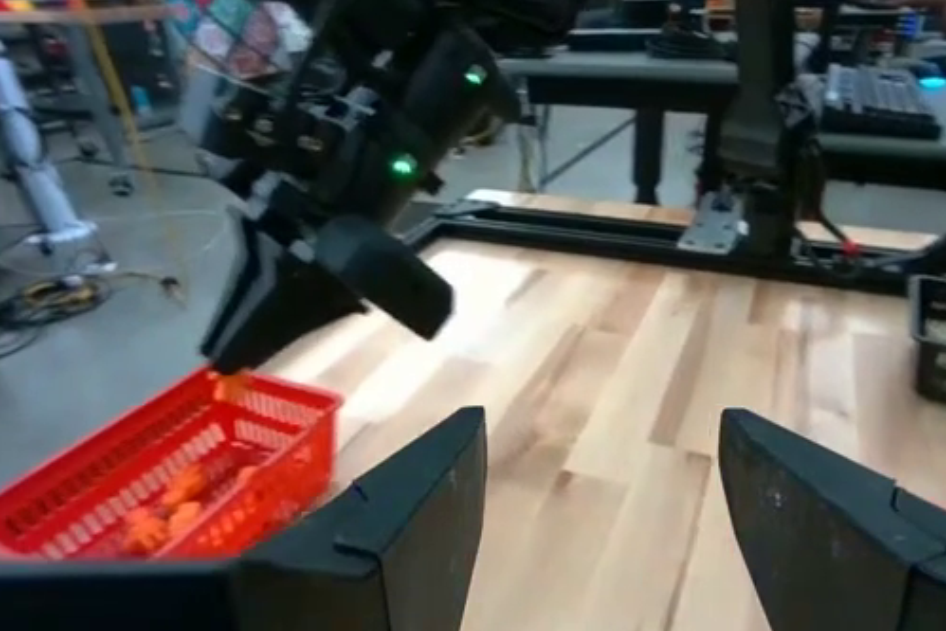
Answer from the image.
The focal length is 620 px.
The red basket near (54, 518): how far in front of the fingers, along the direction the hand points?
16.7 centimetres
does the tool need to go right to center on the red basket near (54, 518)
No
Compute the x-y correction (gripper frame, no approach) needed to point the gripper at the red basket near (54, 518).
Left: 27.0 centimetres, then down: 14.7 centimetres
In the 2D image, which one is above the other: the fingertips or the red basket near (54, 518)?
The fingertips
